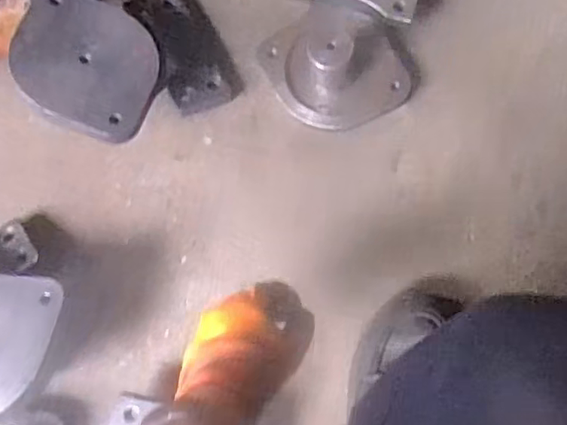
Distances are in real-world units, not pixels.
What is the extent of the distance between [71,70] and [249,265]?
0.265 metres

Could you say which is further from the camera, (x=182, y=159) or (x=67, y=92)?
(x=182, y=159)

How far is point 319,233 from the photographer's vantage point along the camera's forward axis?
67.9 centimetres

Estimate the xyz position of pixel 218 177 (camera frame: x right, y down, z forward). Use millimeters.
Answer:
(-70, -40, 699)

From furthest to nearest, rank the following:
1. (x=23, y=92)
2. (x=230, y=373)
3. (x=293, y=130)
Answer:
1. (x=293, y=130)
2. (x=23, y=92)
3. (x=230, y=373)

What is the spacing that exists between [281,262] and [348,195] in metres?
0.105

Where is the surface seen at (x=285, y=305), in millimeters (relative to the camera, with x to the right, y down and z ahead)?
(3, 80, 527)

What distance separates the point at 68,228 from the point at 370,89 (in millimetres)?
359

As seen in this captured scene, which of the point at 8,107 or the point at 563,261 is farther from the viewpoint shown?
the point at 8,107

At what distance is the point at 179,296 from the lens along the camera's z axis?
2.219 ft

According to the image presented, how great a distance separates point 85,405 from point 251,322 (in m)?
0.259

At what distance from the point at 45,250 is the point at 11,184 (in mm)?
89

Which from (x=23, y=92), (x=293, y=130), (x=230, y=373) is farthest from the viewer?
(x=293, y=130)

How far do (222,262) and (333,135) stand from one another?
18.7 centimetres

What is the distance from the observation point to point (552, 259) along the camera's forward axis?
0.649m

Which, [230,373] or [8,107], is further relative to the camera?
[8,107]

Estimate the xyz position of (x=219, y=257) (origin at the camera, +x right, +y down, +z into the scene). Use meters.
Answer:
(-0.068, 0.050, 0.683)

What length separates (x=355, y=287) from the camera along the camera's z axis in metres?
0.667

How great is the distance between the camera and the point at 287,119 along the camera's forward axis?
691mm

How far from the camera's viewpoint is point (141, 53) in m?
0.652

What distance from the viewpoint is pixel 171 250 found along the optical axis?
0.684 metres

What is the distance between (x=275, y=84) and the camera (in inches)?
27.33

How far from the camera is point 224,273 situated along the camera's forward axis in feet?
2.236
